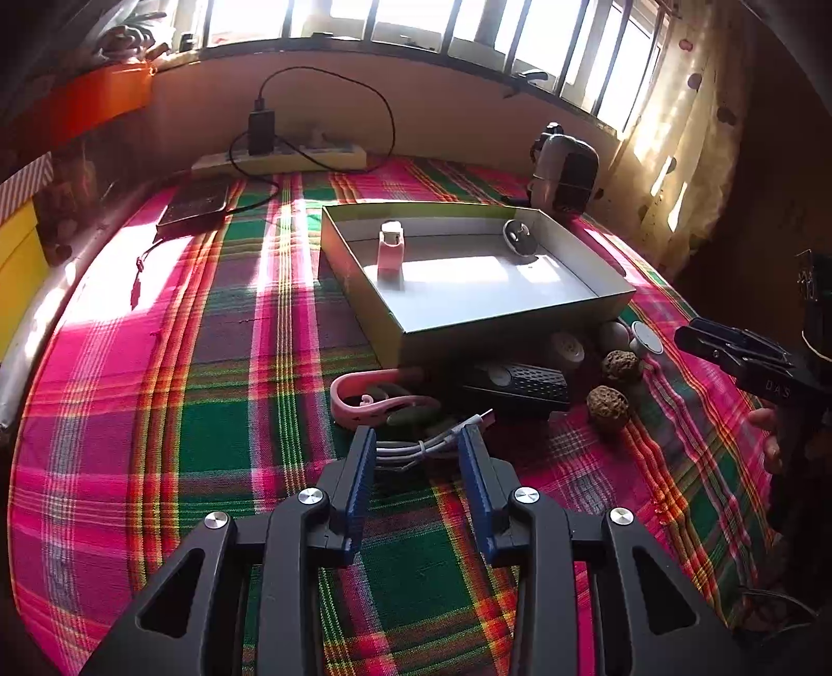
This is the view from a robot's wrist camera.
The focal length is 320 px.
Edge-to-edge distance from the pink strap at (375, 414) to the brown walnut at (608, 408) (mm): 91
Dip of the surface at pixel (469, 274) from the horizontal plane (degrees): 1
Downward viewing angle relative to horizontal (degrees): 44
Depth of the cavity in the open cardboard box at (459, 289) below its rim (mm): 36
